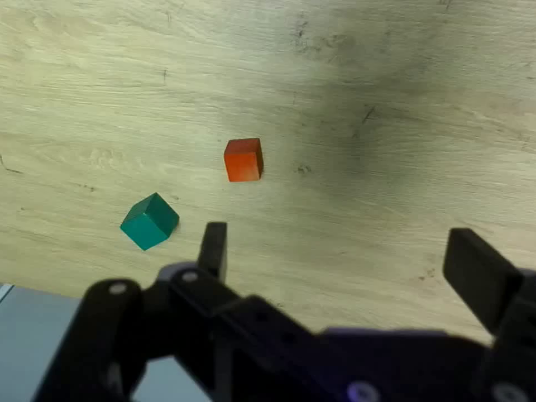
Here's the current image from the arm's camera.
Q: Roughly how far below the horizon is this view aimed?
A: About 54 deg
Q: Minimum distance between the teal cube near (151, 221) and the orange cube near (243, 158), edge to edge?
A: About 11.8 centimeters
